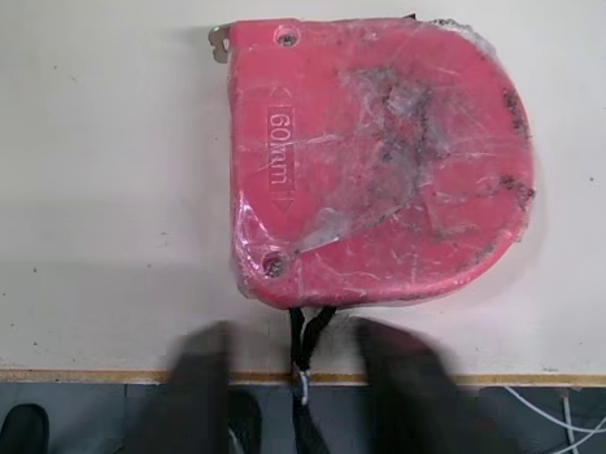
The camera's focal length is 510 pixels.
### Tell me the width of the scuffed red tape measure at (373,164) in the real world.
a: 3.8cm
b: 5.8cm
b

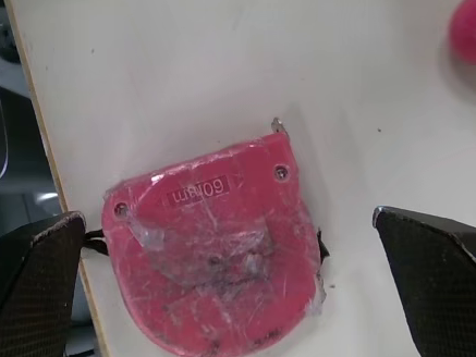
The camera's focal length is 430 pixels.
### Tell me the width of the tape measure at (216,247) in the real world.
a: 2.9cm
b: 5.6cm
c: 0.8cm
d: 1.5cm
b

